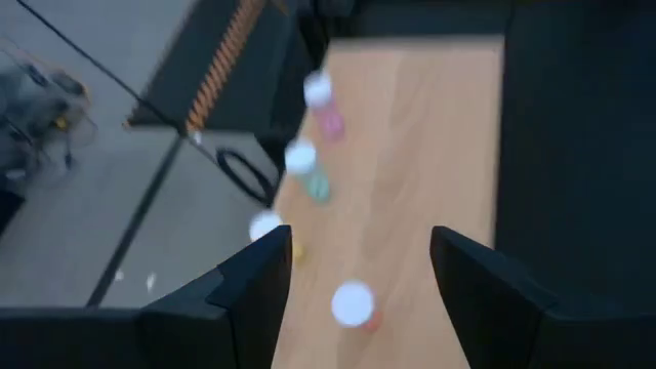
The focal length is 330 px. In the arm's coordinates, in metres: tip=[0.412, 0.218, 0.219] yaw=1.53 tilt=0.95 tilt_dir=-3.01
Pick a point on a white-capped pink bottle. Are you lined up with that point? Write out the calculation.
White-capped pink bottle: pixel (354, 306)
Going straight down, the gripper lands at: (400, 334)
Gap right in the image: about -0.023 m
Gap up in the image: about 0.008 m
Image right, in the arm's axes = (cos(yaw), sin(yaw)) = (cos(1.53), sin(1.53)) = (0.041, 0.999)
Image up, in the arm's axes = (-sin(yaw), cos(yaw)) = (-0.999, 0.041)
Move = gap right * image right + gap up * image up = -0.023 * (0.041, 0.999) + 0.008 * (-0.999, 0.041) = (-0.009, -0.023) m
New position = tip + move = (0.412, 0.218) + (-0.009, -0.023) = (0.403, 0.195) m
Length of the move = sqrt((-0.009)^2 + (-0.023)^2) = 0.025 m
Lined up (within 0.02 m)? 0.025 >= 0.02, so no
